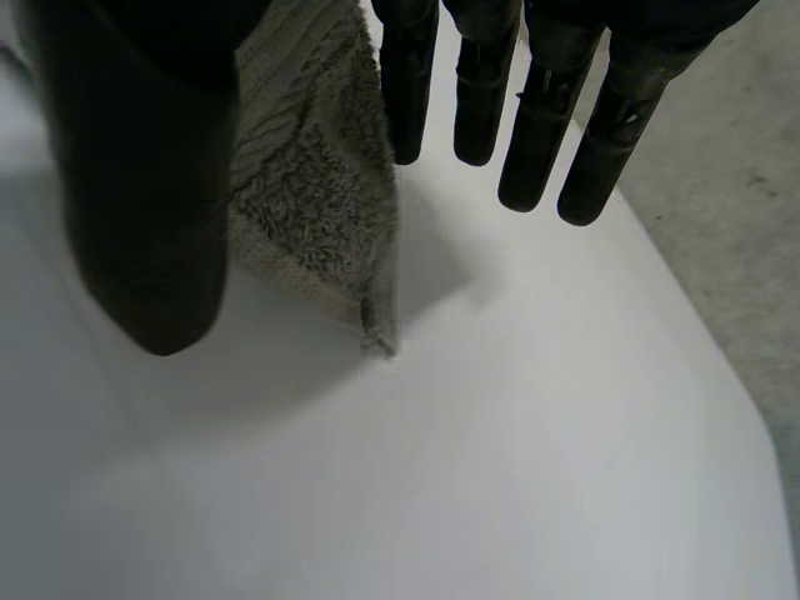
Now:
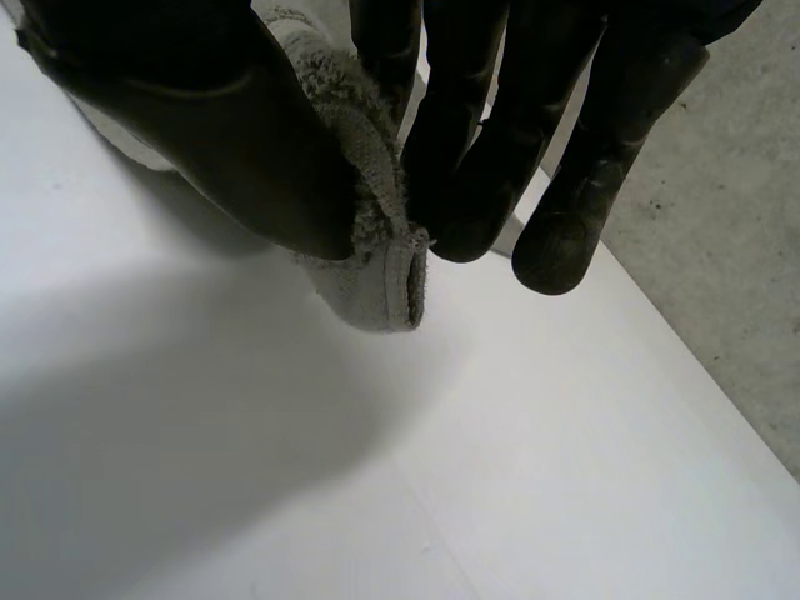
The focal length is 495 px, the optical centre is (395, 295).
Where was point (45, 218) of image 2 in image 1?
out of view
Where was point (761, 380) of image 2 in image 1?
[703, 243]
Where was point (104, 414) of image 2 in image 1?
out of view
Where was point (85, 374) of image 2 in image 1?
out of view
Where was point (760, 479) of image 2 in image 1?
[681, 338]
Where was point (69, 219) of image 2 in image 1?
out of view
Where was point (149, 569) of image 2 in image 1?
out of view
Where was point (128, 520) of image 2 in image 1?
out of view
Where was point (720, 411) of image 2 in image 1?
[652, 269]
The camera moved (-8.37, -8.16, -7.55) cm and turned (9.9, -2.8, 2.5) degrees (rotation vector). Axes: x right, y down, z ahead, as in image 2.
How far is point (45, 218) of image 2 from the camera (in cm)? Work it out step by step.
Match in image 1: out of view, so can't triangulate
Depth ≈ 14.8 cm
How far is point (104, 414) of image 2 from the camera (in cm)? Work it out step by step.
Match in image 1: out of view, so can't triangulate
Depth ≈ 12.6 cm
